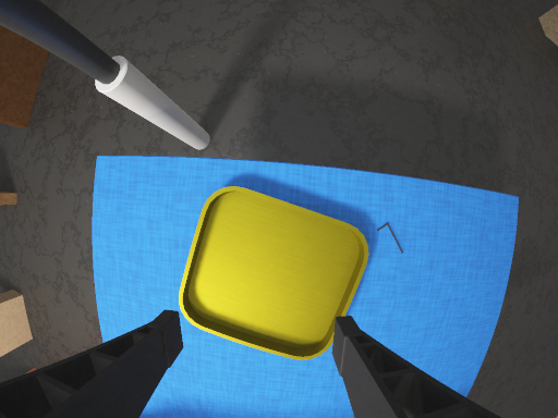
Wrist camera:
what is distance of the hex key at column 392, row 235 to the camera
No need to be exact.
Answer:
approx. 0.42 m
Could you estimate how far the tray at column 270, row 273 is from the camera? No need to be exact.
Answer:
approx. 0.43 m
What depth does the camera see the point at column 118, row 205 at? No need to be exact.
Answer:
approx. 0.43 m
